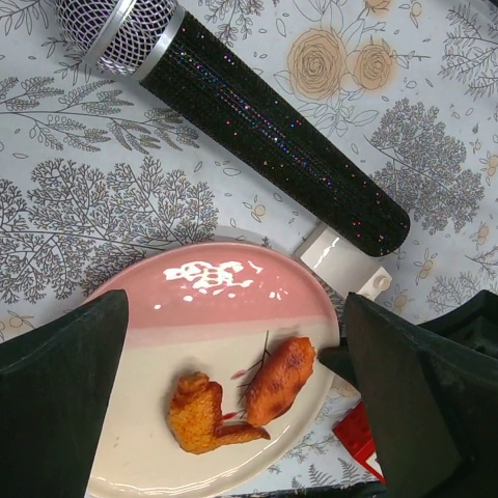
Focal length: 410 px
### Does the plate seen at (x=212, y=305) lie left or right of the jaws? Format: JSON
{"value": "left"}

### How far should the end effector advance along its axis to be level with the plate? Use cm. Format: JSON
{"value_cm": 6.0}

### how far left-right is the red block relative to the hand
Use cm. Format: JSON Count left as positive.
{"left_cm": -9.8}

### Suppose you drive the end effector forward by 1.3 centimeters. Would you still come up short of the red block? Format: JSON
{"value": true}

